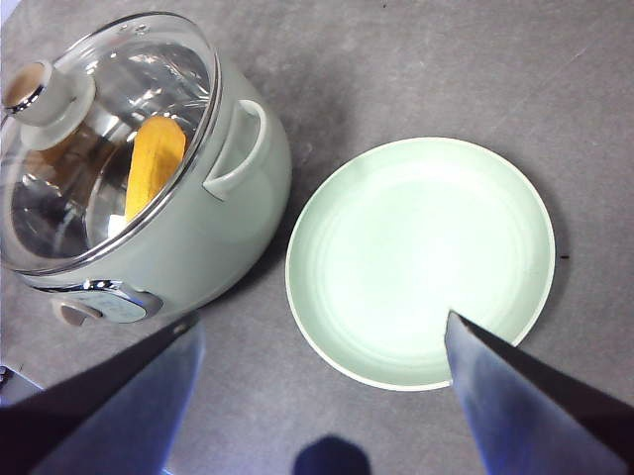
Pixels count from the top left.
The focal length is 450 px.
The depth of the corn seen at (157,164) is 39.3 centimetres.
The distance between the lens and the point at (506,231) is 33.4 centimetres.
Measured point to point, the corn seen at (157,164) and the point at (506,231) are 29.5 centimetres apart.
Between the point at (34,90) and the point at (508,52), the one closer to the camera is the point at (34,90).
